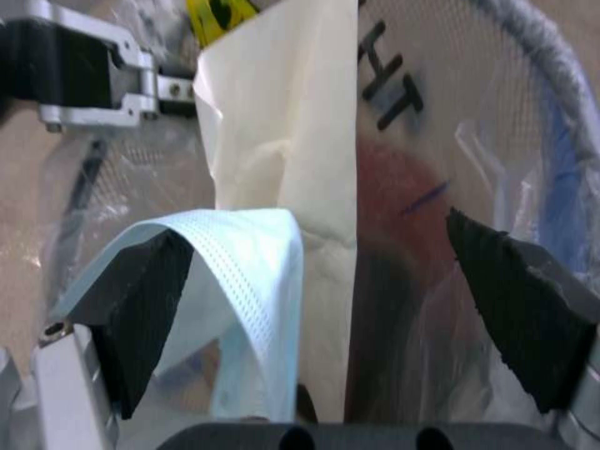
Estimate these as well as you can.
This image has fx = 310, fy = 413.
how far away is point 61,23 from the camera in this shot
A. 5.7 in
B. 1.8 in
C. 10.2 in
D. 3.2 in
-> A
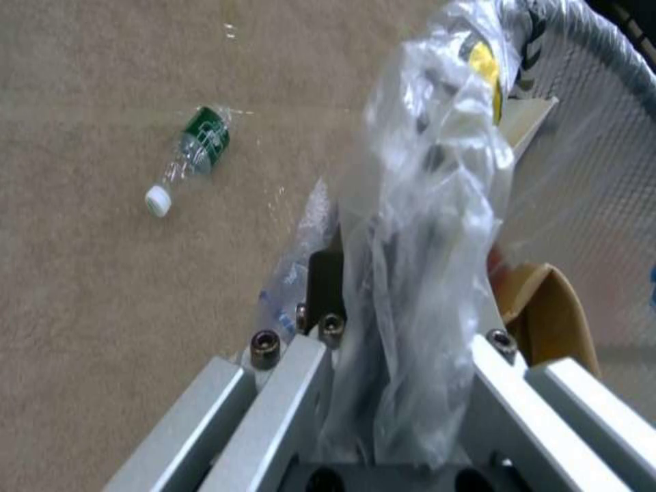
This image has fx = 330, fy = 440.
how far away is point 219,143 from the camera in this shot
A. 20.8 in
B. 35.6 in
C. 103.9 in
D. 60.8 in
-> A
